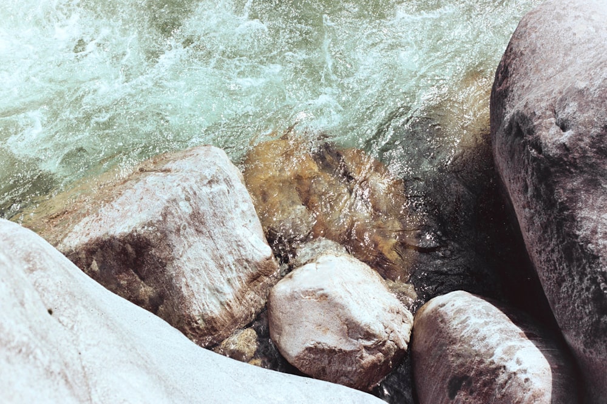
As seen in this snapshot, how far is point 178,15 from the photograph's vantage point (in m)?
5.60

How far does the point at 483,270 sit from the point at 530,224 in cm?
70

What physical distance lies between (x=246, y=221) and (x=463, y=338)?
177cm

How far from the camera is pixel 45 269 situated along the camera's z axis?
65.4 inches

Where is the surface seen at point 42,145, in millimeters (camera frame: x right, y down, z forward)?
(-2576, -553, 4379)

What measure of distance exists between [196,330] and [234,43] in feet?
11.4

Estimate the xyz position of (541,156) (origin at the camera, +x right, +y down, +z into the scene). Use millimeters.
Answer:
(1578, -300, 2949)

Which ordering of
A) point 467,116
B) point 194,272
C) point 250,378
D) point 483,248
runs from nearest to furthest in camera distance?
point 250,378
point 194,272
point 483,248
point 467,116

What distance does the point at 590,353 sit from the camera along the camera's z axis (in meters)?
2.54

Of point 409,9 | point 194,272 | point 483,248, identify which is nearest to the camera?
point 194,272

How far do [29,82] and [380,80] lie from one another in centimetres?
385

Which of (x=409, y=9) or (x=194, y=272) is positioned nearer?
(x=194, y=272)

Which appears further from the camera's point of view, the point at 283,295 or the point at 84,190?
the point at 84,190

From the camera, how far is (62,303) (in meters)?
1.62

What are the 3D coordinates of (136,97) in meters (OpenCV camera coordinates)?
(-1.78, -1.11, 4.74)

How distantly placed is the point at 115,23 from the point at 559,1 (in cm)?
483

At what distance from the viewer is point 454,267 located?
3654 mm

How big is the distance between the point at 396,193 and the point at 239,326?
6.03ft

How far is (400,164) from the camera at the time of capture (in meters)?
4.28

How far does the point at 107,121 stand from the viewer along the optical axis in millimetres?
4547

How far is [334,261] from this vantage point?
3357 mm

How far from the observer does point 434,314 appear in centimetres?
313

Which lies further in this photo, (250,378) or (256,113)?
(256,113)
